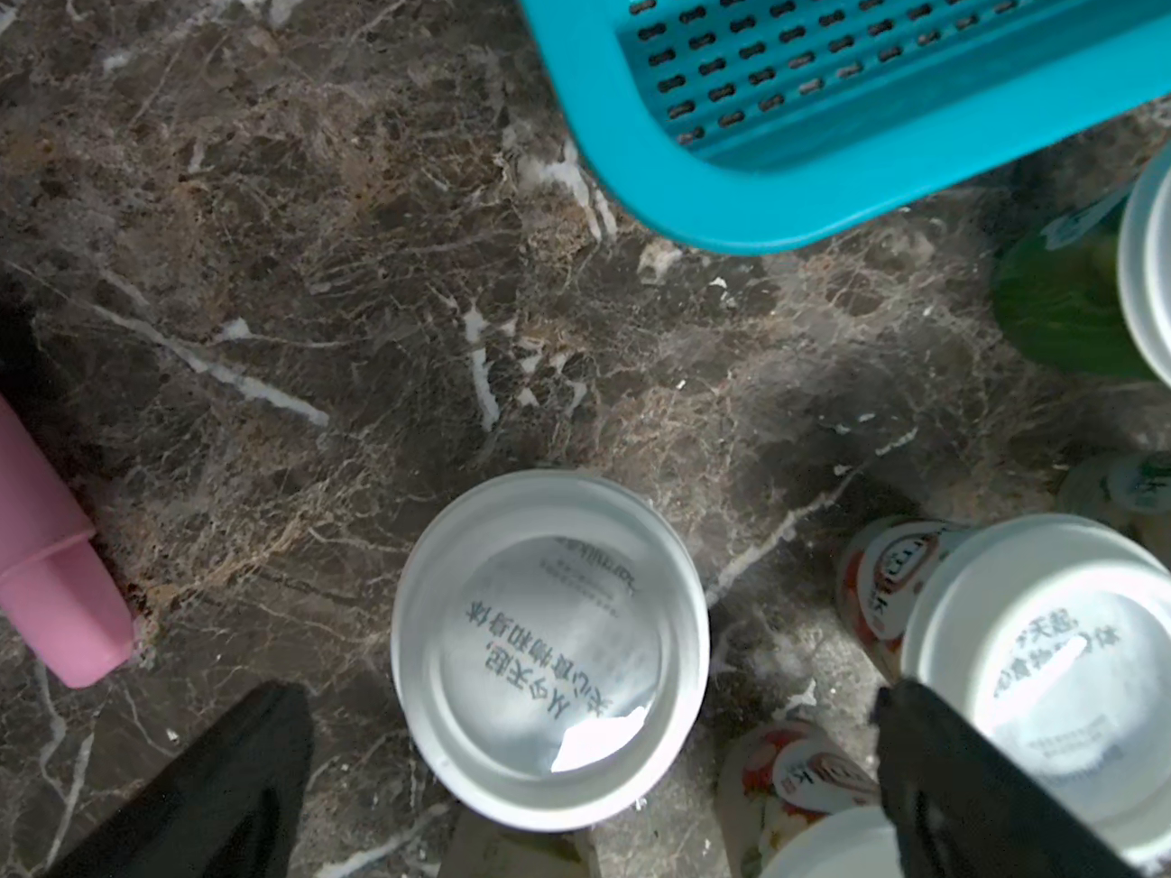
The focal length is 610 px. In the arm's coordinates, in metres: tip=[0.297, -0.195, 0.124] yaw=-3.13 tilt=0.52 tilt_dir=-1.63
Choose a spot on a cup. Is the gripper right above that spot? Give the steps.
Cup: at (548, 622)
Going straight down, the gripper lands at: (584, 614)
Error right in the image ≈ -0.008 m
Error up in the image ≈ -0.001 m
Image right, in the arm's axes = (cos(yaw), sin(yaw)) = (cos(-3.13), sin(-3.13)) = (-1.000, -0.012)
Image up, in the arm's axes = (-sin(yaw), cos(yaw)) = (0.012, -1.000)
Move = error right × image right + error up × image up = -0.008 × (-1.000, -0.012) + (-0.001) × (0.012, -1.000) = (0.008, 0.001) m
Target = tip + move = (0.297, -0.195) + (0.008, 0.001) = (0.305, -0.194) m
Distance to move = √(0.008² + 0.001²) = 0.008 m
Lined up (within 0.02 m)? 0.008 < 0.02, so yes
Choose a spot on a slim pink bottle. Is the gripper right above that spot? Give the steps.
Slim pink bottle: at (20, 521)
Going straight down, the gripper lands at: (584, 614)
Error right in the image ≈ -0.161 m
Error up in the image ≈ 0.013 m
Image right, in the arm's axes = (cos(yaw), sin(yaw)) = (cos(-3.13), sin(-3.13)) = (-1.000, -0.012)
Image up, in the arm's axes = (-sin(yaw), cos(yaw)) = (0.012, -1.000)
Move = error right × image right + error up × image up = -0.161 × (-1.000, -0.012) + 0.013 × (0.012, -1.000) = (0.161, -0.011) m
Target = tip + move = (0.297, -0.195) + (0.161, -0.011) = (0.458, -0.206) m
Distance to move = √(0.161² + (-0.011)²) = 0.161 m
Lined up (within 0.02 m)? 0.161 ≥ 0.02, so no
